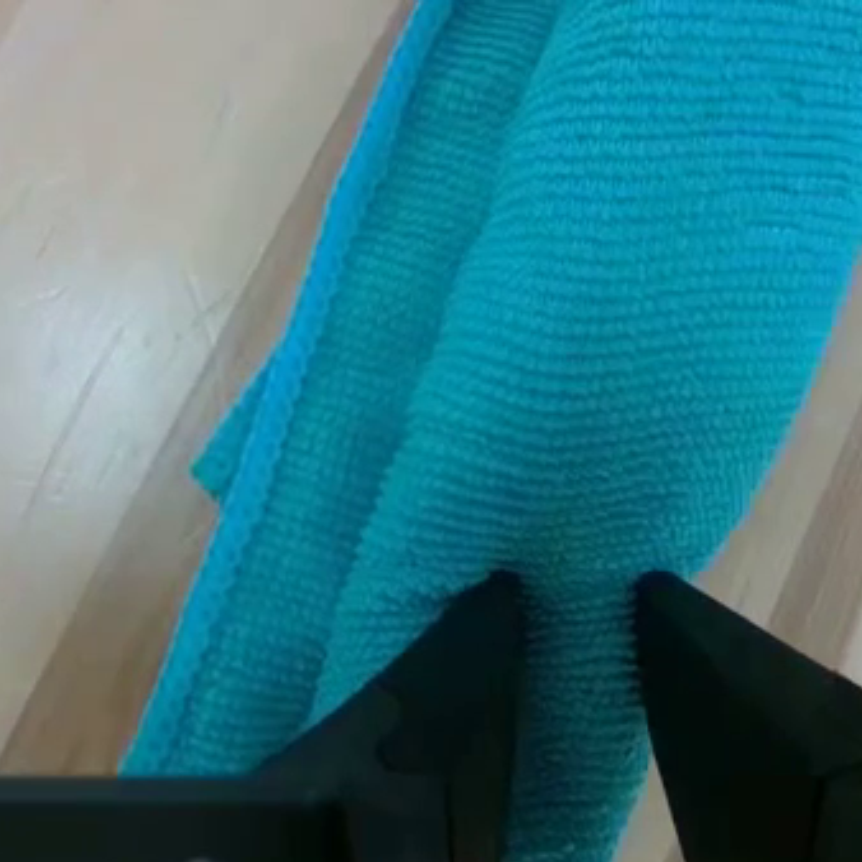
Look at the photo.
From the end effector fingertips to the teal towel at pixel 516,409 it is 1.1 inches.
